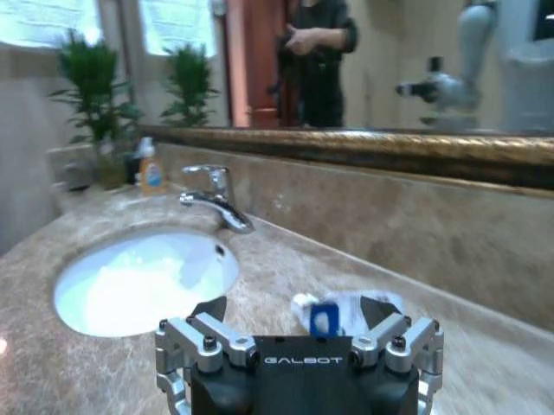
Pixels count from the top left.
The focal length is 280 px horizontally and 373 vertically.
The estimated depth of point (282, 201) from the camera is 66.6 cm.
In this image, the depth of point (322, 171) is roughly 55.9 cm.
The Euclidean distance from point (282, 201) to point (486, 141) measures 40.9 cm.
